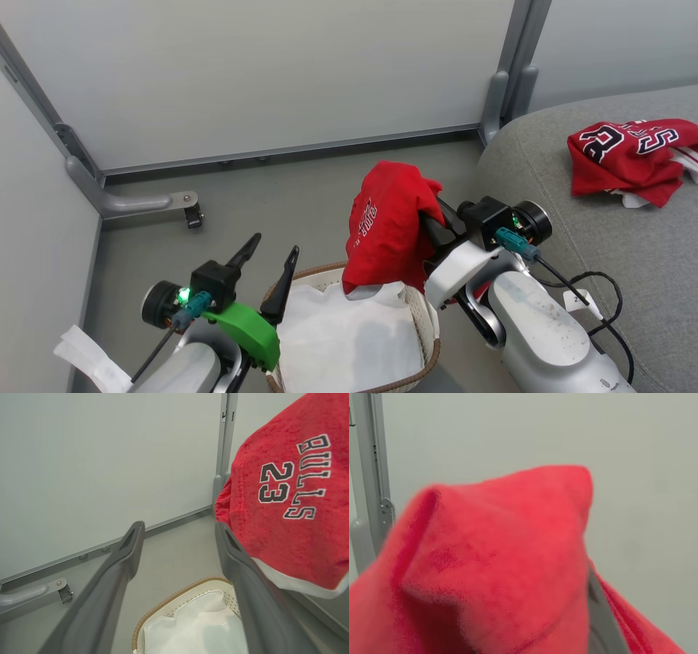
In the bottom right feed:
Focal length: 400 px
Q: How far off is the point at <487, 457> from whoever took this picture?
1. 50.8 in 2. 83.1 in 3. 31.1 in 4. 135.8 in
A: 3
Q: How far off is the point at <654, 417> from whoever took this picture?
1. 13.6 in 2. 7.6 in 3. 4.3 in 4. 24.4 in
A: 4
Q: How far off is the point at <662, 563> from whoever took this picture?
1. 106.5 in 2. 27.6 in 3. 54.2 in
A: 2
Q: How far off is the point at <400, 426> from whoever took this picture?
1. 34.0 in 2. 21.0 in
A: 1
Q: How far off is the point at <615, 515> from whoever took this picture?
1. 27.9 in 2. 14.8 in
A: 1
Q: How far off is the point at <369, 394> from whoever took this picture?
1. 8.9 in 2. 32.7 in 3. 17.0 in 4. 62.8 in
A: 2
